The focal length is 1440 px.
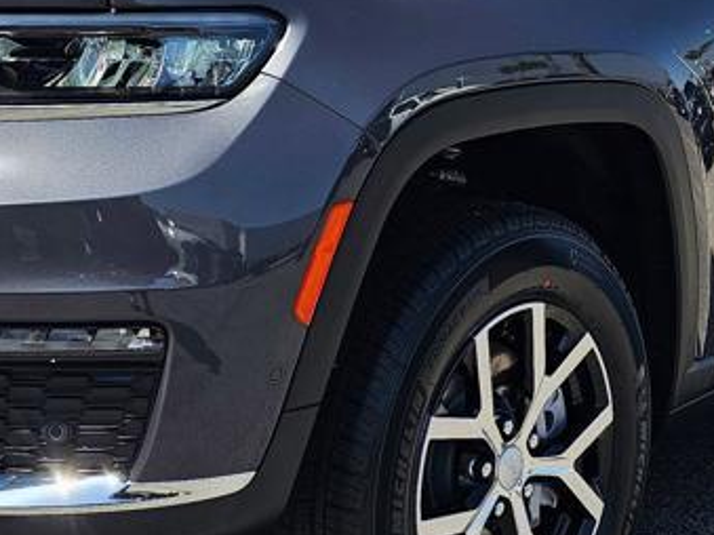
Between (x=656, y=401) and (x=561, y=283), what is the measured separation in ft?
1.77

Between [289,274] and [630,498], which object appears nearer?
[289,274]

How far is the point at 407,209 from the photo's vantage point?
2.18 metres

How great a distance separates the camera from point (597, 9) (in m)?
2.32

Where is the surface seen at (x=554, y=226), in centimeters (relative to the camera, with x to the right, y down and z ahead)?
(31, -7, 231)

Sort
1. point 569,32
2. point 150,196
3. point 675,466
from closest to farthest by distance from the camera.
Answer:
point 150,196 < point 569,32 < point 675,466

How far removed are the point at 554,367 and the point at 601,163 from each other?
15.5 inches

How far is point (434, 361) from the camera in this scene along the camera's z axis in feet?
6.86

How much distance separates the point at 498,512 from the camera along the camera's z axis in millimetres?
2325

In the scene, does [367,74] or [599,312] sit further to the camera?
[599,312]

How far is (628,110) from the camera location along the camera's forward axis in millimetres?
2348

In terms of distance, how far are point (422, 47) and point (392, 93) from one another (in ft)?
0.33

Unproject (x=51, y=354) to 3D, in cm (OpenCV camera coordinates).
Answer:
(-38, 11, 180)

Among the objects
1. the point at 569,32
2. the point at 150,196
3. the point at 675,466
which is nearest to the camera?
the point at 150,196

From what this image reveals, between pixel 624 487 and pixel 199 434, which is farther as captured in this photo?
pixel 624 487

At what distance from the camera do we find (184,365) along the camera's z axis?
5.94 feet

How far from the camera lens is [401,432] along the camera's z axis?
206 centimetres

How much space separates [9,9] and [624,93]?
101 cm

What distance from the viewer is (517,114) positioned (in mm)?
2157

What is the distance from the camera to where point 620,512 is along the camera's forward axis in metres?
2.52

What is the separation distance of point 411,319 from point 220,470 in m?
0.36

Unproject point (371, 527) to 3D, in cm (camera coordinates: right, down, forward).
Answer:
(2, 36, 204)

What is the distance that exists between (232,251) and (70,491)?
372mm
